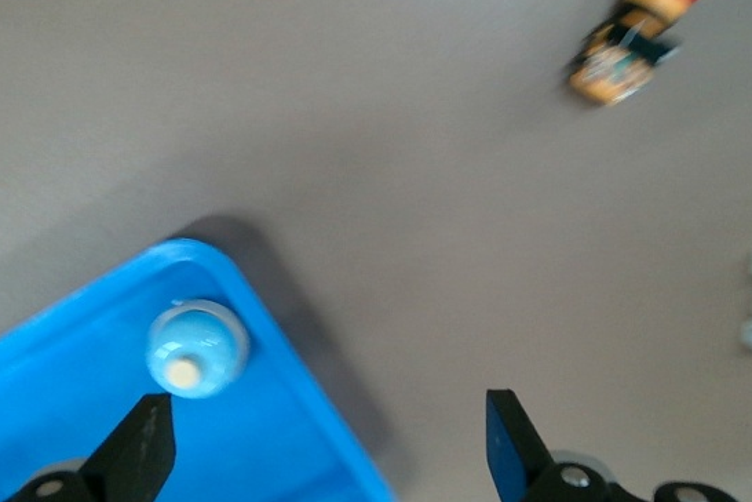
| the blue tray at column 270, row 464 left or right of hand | Left. |
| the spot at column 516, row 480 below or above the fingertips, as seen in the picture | Below. |
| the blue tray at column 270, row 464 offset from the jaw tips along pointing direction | 218 mm. |
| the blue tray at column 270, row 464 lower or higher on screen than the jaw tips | Lower. |
